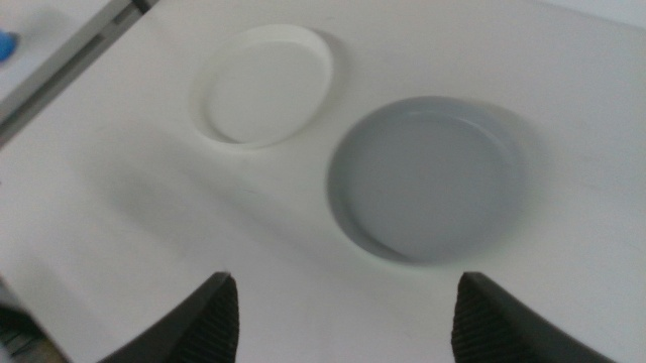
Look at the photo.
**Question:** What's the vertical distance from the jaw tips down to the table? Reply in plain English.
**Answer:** The tool tip's height over the table is 27.8 cm.

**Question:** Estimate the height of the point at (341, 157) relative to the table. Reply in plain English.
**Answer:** Measured up from the table, the point at (341, 157) is at 1.7 cm.

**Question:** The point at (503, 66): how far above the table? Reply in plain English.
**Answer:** Relative to the table, the height of the point at (503, 66) is 0.0 cm.

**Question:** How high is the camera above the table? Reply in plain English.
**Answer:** The camera is 39.4 cm above the table.

